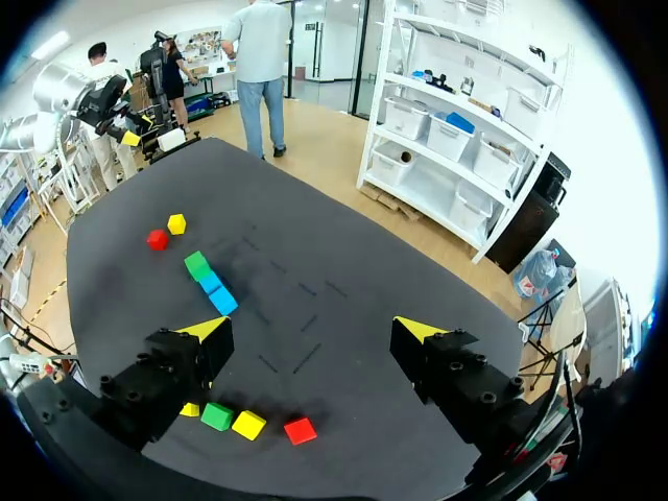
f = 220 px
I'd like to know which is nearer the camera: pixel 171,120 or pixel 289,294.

Pixel 289,294.

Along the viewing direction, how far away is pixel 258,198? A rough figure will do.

Roughly 49 cm.

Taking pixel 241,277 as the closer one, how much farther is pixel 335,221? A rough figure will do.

Roughly 10 cm.

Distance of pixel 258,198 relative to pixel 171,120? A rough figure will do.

Roughly 245 cm.

